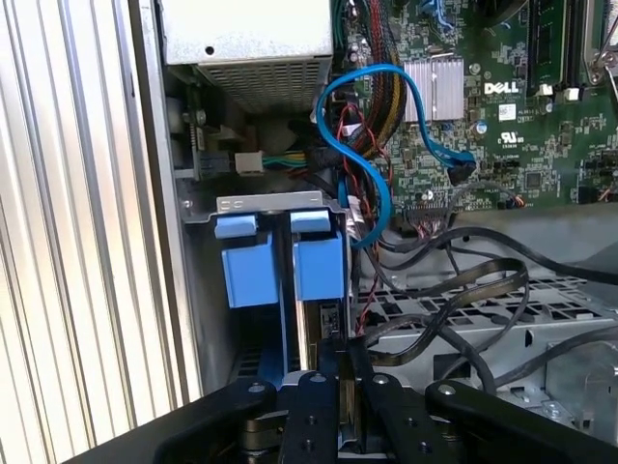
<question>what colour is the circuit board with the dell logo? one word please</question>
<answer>green</answer>
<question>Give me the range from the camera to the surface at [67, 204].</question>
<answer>Roughly 0.309 meters from the viewpoint.</answer>
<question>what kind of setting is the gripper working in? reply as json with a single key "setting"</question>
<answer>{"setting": "inside an open computer case"}</answer>
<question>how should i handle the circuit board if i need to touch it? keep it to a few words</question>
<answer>power off, ground yourself, hold the edges</answer>
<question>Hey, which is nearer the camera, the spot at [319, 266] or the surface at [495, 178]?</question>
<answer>The spot at [319, 266], it seems.</answer>
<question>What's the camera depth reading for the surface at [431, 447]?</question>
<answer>It's about 0.076 meters away.</answer>
